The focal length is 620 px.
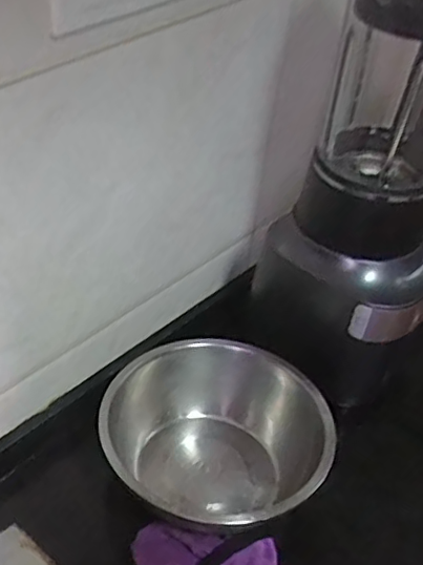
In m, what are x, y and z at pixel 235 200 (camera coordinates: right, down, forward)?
(0.027, -0.099, 0.854)

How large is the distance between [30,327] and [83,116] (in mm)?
211

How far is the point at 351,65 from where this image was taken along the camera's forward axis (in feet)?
2.231

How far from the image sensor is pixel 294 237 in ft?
2.505

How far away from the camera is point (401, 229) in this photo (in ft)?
2.410

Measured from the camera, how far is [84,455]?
0.743 m

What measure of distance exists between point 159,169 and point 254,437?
1.114 ft

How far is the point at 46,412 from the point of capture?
0.711 m

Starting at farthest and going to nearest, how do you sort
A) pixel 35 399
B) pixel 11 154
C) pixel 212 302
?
pixel 212 302 > pixel 35 399 > pixel 11 154

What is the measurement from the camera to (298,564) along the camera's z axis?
25.98 inches

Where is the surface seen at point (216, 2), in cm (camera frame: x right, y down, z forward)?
(0.0, -25.0, 65.5)

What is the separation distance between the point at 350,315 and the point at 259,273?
0.426 feet

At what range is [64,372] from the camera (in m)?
0.711

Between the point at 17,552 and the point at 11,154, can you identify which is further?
the point at 17,552

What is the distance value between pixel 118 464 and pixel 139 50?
1.256ft

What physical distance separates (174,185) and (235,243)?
0.628ft

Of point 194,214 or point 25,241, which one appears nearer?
point 25,241

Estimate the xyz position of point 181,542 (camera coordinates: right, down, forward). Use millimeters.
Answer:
(-30, 273, 614)

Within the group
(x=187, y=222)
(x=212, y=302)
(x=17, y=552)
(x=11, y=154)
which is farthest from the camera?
(x=212, y=302)

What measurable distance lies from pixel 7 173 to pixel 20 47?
95 millimetres

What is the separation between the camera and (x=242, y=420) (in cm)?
78.1

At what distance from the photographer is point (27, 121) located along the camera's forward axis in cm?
54.6
